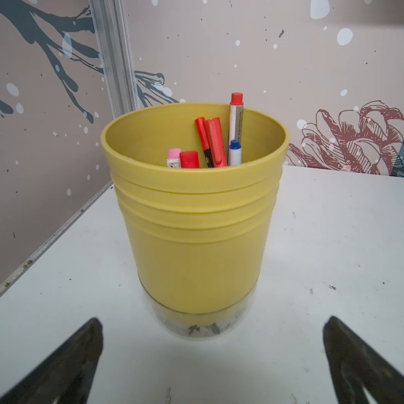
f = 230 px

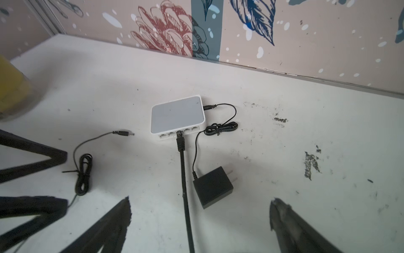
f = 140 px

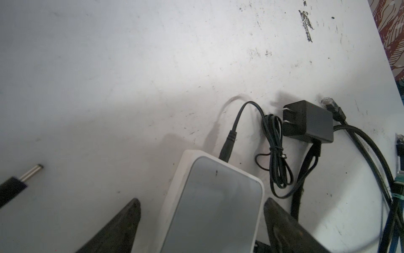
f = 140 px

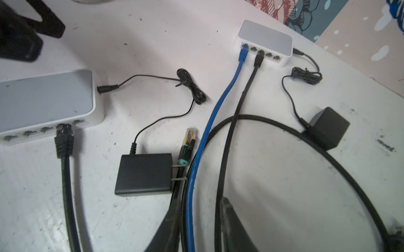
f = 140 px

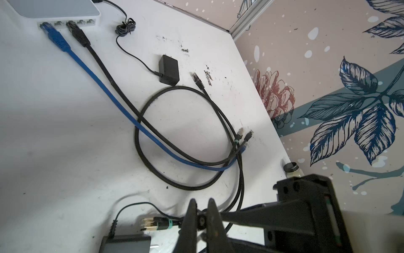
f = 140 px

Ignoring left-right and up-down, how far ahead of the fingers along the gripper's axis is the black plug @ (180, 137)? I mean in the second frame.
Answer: 154 mm
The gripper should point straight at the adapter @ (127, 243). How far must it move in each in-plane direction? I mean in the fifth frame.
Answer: Left by 79 mm, down by 90 mm
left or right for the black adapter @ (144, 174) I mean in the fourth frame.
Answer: Left
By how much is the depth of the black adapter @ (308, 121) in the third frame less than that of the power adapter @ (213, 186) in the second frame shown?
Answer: 58 mm
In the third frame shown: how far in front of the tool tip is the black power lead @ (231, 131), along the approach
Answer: 51 mm
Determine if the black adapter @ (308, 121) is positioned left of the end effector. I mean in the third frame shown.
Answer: No
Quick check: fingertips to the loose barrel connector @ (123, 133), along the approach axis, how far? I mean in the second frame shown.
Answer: 174 mm
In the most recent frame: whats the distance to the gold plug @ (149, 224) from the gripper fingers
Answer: 134 mm
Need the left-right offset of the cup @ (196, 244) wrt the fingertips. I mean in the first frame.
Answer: Left by 7 mm
